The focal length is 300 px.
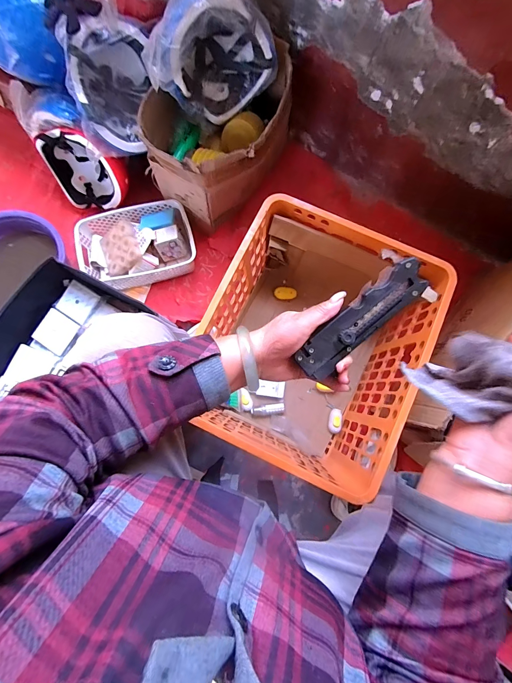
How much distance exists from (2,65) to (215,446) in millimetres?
957

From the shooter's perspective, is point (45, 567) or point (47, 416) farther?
point (47, 416)

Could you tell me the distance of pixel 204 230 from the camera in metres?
0.878

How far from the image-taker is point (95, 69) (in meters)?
0.682

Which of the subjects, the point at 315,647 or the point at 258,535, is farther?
the point at 258,535

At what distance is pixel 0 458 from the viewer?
0.211 metres

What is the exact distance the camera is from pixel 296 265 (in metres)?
0.806

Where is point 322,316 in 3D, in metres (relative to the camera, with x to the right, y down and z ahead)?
(0.071, -0.027, 0.319)

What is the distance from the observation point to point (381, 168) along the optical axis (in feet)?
2.728

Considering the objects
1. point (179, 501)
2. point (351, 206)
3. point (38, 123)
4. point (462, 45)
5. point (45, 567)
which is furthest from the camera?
point (351, 206)

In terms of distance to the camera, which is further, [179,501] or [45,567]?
[179,501]

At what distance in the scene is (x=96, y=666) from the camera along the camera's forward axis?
0.145 metres

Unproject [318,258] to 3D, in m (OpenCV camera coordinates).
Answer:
(0.163, -0.218, 0.787)

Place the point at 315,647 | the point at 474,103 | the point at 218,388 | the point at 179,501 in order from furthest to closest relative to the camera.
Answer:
the point at 474,103 > the point at 218,388 > the point at 179,501 > the point at 315,647

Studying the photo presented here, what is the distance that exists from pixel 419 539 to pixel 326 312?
225 millimetres

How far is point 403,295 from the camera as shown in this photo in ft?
1.070

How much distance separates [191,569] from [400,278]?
1.061 ft

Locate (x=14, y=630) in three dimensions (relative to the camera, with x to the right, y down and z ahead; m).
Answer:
(-0.113, 0.135, 0.141)

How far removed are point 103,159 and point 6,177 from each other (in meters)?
0.434

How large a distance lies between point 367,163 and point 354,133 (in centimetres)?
8.4

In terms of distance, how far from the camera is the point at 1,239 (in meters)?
0.825

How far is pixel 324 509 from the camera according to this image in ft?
2.523

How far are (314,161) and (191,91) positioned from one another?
417 mm
